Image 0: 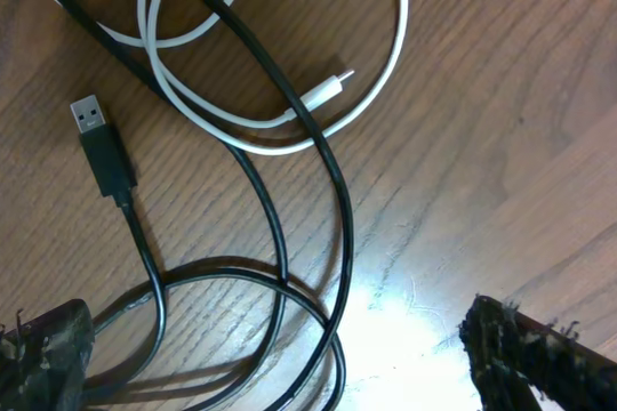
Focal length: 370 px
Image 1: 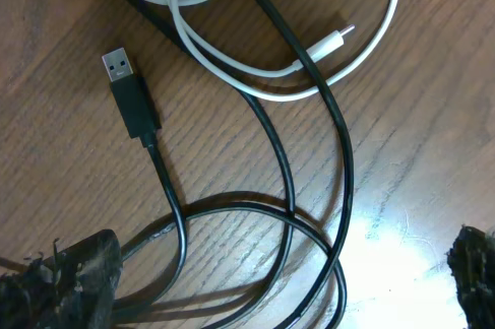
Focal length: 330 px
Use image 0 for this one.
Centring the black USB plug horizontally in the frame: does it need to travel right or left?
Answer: right
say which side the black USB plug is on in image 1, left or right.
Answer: left
